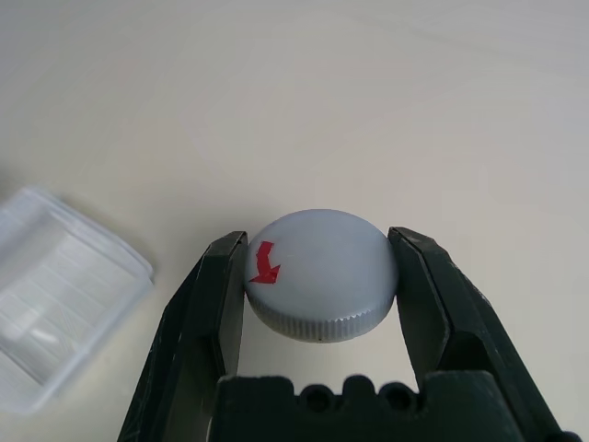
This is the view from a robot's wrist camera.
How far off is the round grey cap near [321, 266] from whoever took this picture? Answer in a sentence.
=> Seen from the camera, the round grey cap near [321, 266] lies at a depth of 11.0 centimetres.
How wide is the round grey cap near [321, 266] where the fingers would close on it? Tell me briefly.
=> The round grey cap near [321, 266] measures 4.7 centimetres across.
